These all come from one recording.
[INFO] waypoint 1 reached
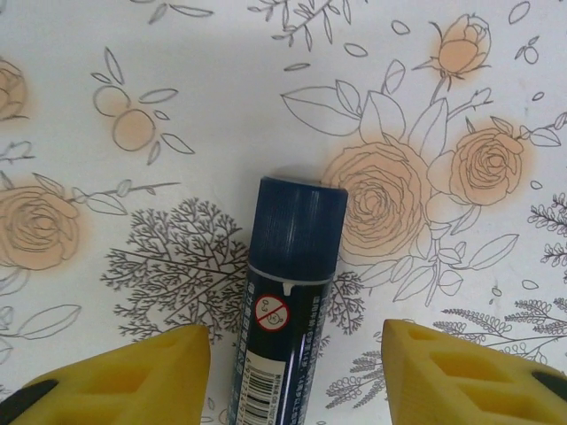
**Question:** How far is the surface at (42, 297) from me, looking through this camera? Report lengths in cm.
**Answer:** 10.7 cm

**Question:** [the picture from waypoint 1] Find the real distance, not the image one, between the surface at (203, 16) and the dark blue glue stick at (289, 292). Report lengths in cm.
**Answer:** 8.3 cm

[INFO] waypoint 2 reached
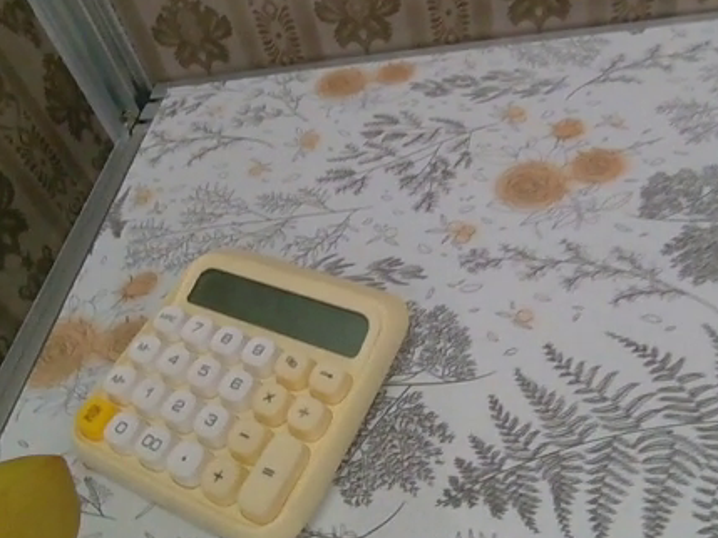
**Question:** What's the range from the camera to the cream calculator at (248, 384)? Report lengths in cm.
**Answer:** 29.6 cm

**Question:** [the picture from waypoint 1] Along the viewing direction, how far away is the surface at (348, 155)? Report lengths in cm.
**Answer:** 11.1 cm

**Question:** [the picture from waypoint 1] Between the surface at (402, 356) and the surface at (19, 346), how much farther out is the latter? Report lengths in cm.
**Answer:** 3.4 cm

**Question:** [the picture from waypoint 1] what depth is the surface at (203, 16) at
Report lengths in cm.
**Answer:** 9.9 cm

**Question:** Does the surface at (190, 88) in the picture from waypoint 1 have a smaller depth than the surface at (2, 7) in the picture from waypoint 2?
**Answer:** Yes

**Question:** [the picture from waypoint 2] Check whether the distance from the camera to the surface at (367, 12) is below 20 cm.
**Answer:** No

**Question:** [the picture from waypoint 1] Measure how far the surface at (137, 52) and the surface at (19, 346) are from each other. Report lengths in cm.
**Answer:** 9.9 cm

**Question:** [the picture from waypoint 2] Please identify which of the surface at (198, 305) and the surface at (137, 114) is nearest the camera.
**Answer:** The surface at (198, 305)

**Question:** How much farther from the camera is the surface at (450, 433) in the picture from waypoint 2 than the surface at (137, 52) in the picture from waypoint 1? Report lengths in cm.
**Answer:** 18.8 cm

